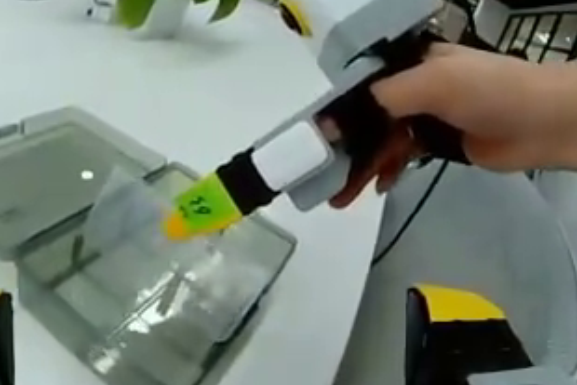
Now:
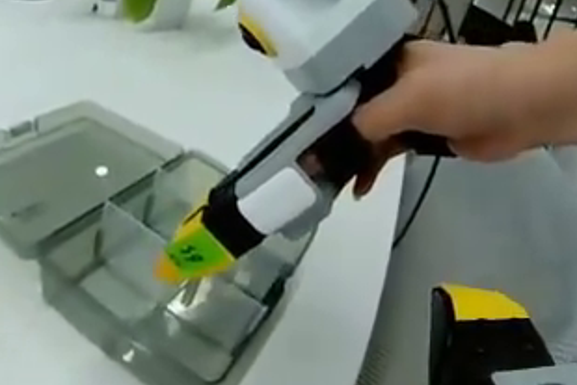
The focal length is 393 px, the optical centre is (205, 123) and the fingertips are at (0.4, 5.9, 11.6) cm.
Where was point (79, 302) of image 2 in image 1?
[54, 307]
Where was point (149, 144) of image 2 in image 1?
[133, 153]
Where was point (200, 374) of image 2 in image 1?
out of view
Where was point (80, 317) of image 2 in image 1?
[55, 322]
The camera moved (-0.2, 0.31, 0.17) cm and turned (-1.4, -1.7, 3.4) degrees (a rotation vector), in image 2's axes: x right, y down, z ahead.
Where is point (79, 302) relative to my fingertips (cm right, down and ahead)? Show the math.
In image 1: (54, 307)
Lens distortion: too large to triangulate
Depth by eye ≈ 16.9 cm
Right of the camera ≈ -6.1 cm
Down from the camera ≈ 8.7 cm
Offset = (right, down, depth) − fingertips = (-6.1, 8.7, 16.9) − (0.4, 5.9, 11.6) = (-6.5, 2.8, 5.3) cm
Between the fingers? no
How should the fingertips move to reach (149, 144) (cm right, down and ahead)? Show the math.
In image 1: (133, 153)
Lens distortion: small
With the camera's turn undone = (133, 153) rotated by (1.4, 1.7, -3.4) degrees = (147, 147)
Shift in y = 147 − 144 = 3 px, too small to triangulate
Depth by eye ≈ 32.4 cm
Right of the camera = (x − centre x) × depth / focal length = (149 − 205) × 32.4 / 393 = -4.6 cm
Down from the camera = (y − centre y) × depth / focal length = (144 − 123) × 32.4 / 393 = 1.7 cm
Offset = (right, down, depth) − fingertips = (-4.6, 1.7, 32.4) − (0.4, 5.9, 11.6) = (-5.0, -4.2, 20.8) cm
Between the fingers? no
